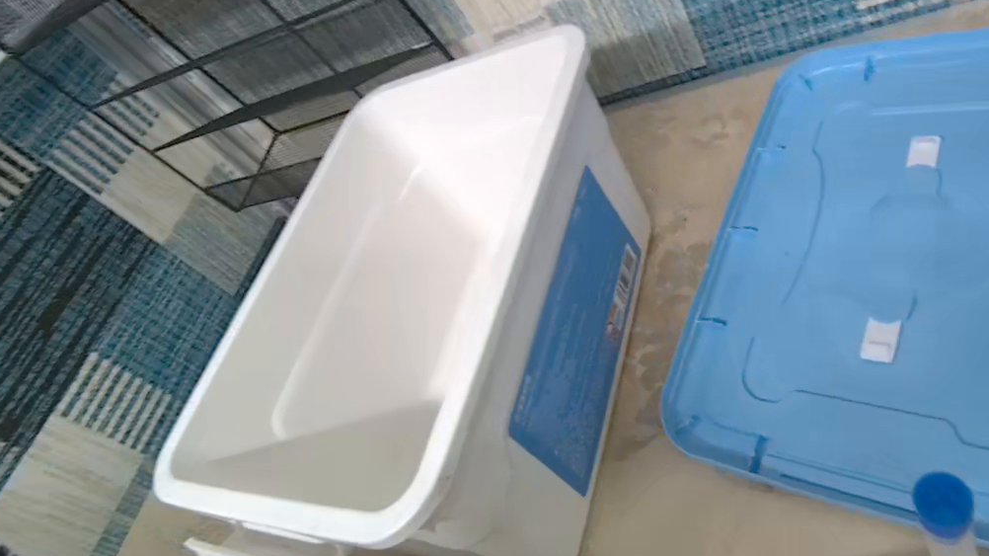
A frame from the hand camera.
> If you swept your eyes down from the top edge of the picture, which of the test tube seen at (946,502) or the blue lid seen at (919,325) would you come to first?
the blue lid
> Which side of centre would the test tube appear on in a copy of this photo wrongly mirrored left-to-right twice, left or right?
right
